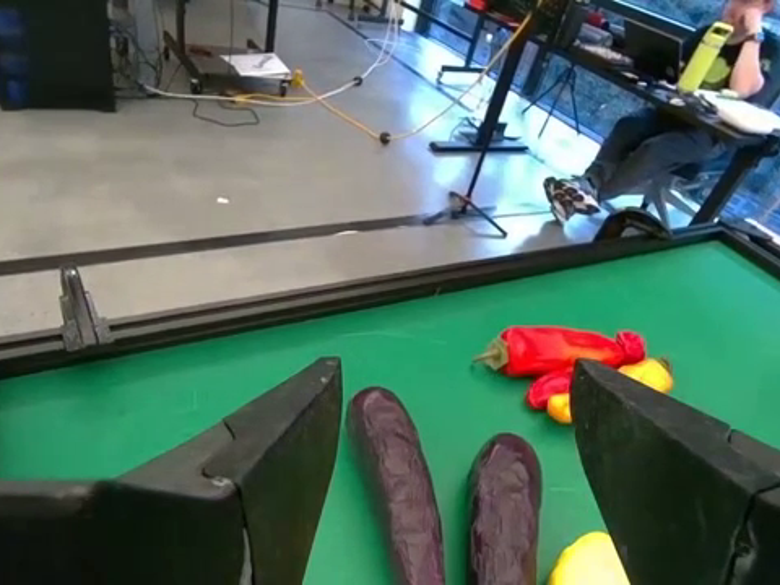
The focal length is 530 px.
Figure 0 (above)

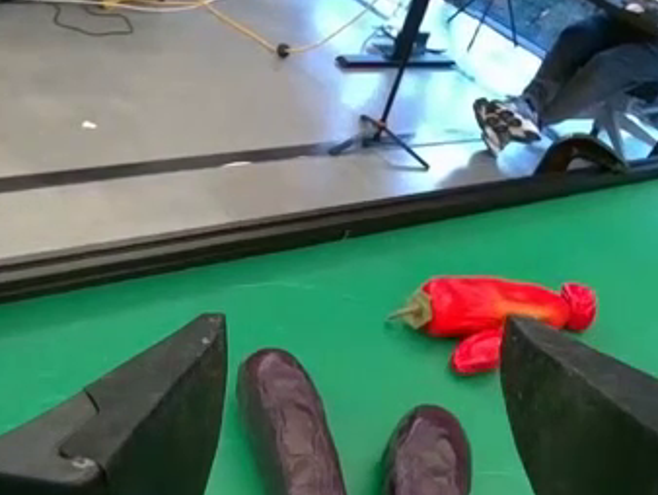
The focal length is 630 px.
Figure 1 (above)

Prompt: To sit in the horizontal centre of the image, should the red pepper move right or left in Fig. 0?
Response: left

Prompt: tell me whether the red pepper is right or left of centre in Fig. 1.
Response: right

